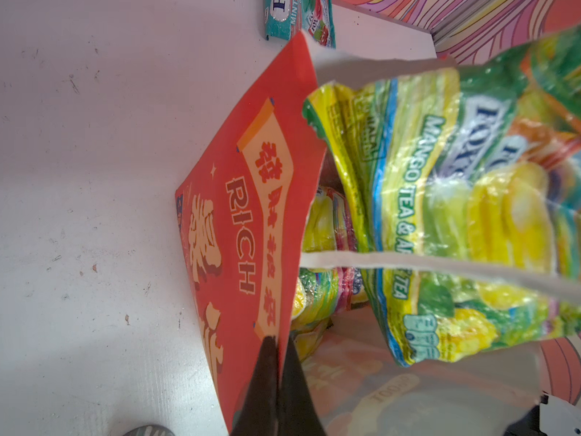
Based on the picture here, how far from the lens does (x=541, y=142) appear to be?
0.272ft

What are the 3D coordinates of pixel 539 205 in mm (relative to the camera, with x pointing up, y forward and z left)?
(4, 90, -85)

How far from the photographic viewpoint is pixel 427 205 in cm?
9.0

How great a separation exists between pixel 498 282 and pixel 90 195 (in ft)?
1.133

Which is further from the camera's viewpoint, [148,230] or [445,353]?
[148,230]

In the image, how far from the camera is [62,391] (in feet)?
0.749

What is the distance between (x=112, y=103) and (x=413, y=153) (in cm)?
34.1

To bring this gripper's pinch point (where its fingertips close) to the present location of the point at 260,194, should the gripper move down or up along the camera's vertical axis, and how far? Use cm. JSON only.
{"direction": "up", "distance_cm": 5.9}

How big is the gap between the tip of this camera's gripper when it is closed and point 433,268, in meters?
0.069

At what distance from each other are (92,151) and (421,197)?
33.1 centimetres

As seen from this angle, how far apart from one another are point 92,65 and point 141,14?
0.097 meters

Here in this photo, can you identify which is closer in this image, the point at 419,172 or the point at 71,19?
the point at 419,172

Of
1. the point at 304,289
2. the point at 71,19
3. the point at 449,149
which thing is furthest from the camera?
the point at 71,19

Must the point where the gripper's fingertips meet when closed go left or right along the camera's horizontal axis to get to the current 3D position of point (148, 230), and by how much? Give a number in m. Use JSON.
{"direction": "left", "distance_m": 0.165}

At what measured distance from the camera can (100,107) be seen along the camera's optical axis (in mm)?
271

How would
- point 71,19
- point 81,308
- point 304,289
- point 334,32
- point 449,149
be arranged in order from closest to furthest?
point 449,149
point 304,289
point 81,308
point 71,19
point 334,32

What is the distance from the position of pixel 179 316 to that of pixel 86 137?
22.3 cm

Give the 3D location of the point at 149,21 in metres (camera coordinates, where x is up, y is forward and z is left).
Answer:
(0.247, 0.311, 0.191)

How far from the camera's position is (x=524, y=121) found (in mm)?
81

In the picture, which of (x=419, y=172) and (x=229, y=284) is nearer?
(x=419, y=172)

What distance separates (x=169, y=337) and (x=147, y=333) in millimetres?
24

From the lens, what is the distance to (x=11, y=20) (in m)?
0.239

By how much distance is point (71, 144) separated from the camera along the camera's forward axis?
25.4 cm

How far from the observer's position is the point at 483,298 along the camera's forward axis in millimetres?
100

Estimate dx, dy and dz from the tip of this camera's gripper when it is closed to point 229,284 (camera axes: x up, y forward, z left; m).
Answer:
(0.016, 0.034, 0.025)

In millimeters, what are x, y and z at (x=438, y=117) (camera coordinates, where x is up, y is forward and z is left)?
(30, 80, -46)

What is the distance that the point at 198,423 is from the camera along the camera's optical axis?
28.5cm
